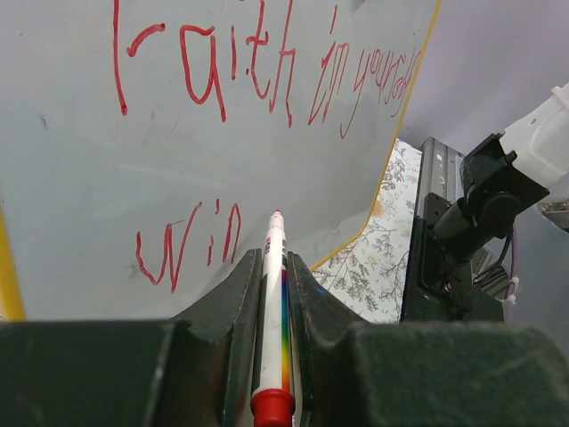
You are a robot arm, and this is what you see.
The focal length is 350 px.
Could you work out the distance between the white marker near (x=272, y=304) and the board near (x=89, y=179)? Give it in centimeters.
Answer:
It comes to 8 cm.
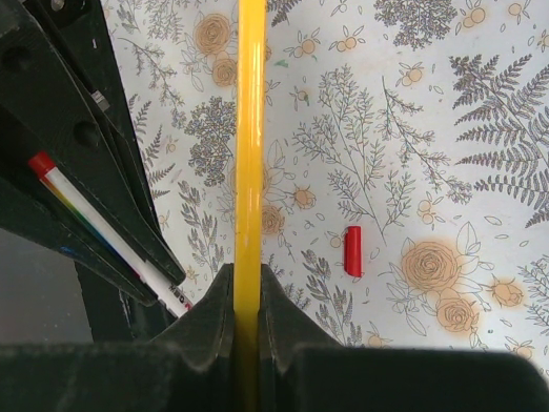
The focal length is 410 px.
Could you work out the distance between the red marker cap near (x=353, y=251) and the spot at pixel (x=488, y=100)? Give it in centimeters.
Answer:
It comes to 15 cm.
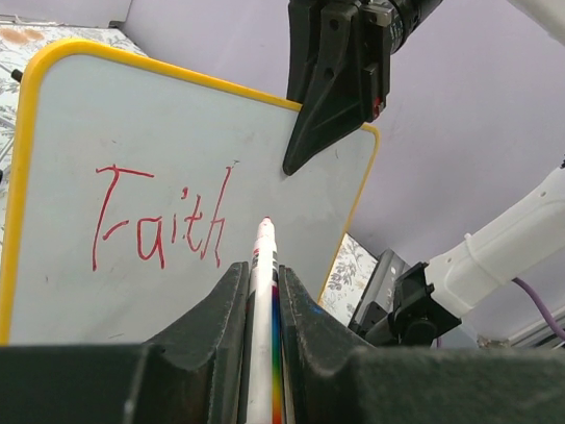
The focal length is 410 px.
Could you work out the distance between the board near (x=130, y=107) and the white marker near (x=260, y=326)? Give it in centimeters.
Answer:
It comes to 15 cm.
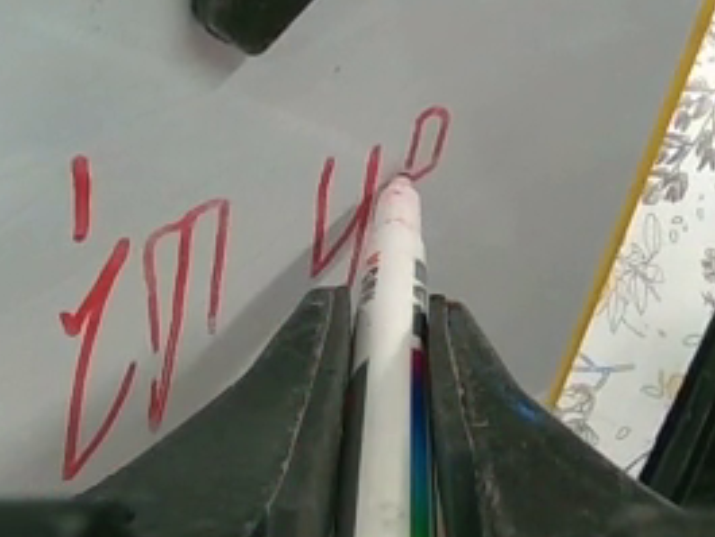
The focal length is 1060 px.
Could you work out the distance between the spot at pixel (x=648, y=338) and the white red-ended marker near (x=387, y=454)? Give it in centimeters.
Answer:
It comes to 34 cm.
